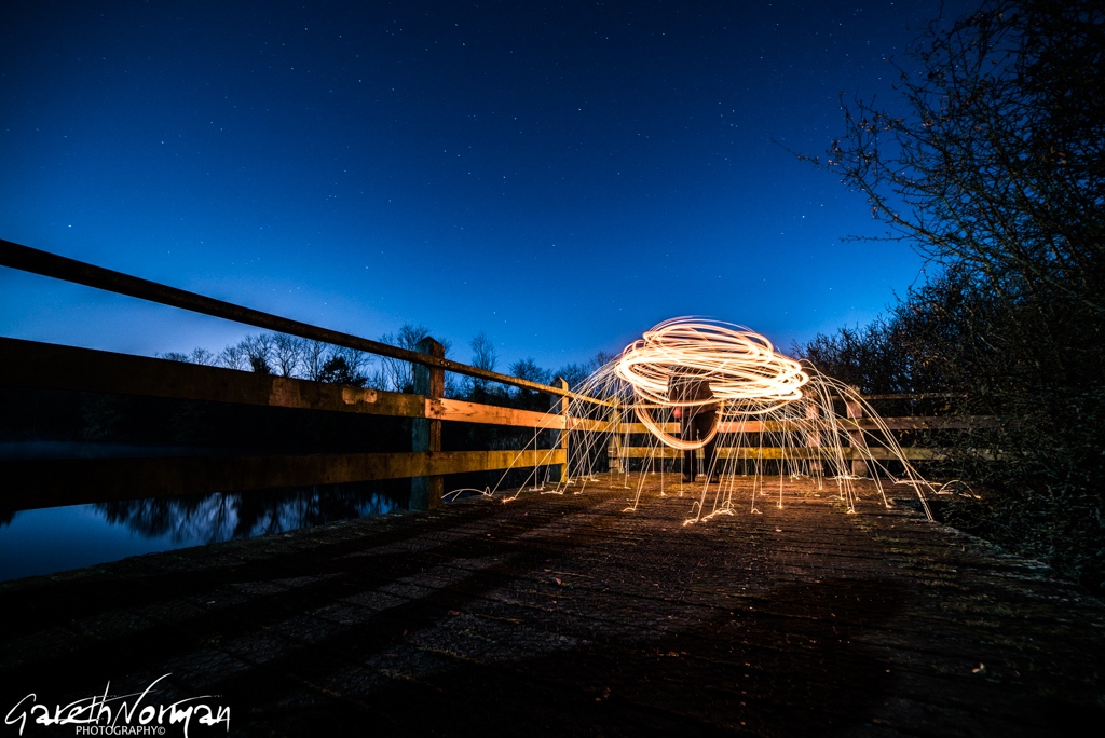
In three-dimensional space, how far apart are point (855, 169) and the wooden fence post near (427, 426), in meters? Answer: 3.07
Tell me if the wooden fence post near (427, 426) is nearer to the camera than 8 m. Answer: Yes
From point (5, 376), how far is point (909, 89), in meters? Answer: 4.36
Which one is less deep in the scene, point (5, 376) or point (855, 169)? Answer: point (5, 376)
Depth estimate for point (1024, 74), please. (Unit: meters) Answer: 2.42
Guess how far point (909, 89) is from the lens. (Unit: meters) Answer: 2.63
